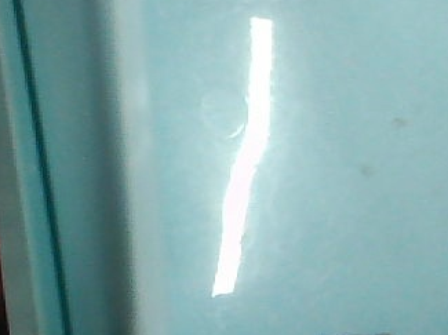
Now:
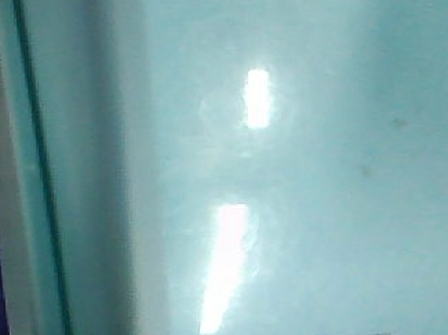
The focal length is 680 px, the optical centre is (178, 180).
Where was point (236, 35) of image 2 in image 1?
[238, 33]
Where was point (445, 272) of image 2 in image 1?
[447, 271]
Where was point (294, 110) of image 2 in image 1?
[296, 109]
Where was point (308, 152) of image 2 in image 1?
[309, 151]
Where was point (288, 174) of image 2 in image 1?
[290, 173]
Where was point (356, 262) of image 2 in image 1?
[357, 261]
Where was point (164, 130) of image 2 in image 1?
[166, 129]
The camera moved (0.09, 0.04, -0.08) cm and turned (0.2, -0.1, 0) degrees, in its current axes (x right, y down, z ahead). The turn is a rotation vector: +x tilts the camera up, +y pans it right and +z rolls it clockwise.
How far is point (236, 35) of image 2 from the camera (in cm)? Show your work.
In image 1: (238, 33)
Lens distortion: small
Without the rotation = (238, 33) rotated by (-0.2, 0.1, 0) degrees = (239, 35)
Shift in x = 239 - 236 = 3 px, too small to triangulate
Depth by eye ~ 18.7 cm
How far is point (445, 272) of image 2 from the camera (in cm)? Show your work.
In image 1: (447, 271)
Lens distortion: small
Without the rotation = (447, 271) rotated by (-0.2, 0.1, 0) degrees = (449, 273)
Shift in x = 449 - 445 = 4 px, too small to triangulate
Depth by eye ~ 22.0 cm
